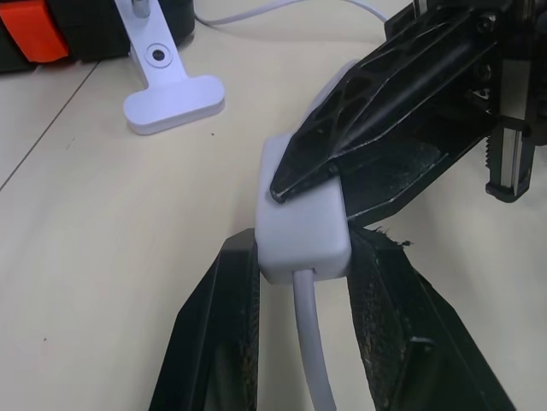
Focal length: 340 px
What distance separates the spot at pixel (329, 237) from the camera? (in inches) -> Roughly 3.2 inches
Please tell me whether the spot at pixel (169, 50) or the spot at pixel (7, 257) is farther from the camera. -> The spot at pixel (169, 50)
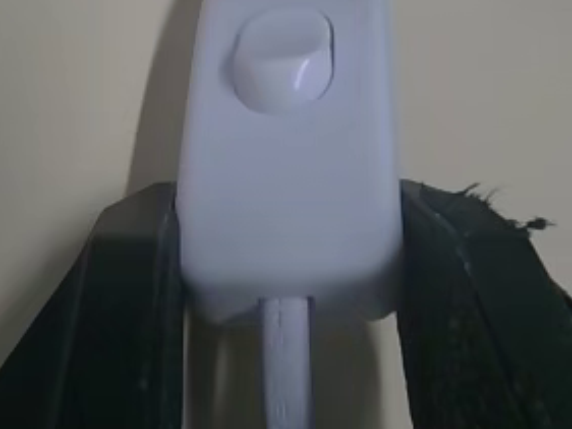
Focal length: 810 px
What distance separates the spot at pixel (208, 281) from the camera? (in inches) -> Roughly 3.5 inches
